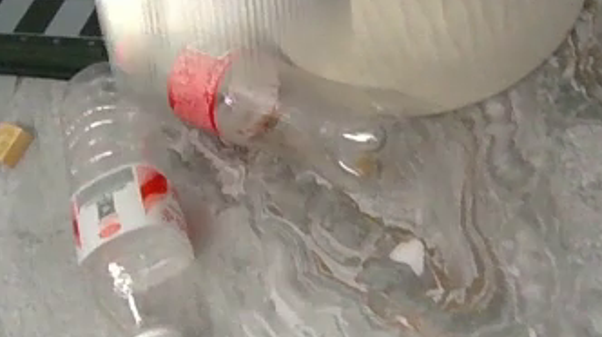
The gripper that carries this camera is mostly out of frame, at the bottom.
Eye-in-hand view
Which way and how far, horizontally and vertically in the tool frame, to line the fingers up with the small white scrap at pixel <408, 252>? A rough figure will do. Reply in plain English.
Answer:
Go 2 in to the right and 8 in down.
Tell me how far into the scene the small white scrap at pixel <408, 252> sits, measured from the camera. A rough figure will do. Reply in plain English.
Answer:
Looks like 16 in.
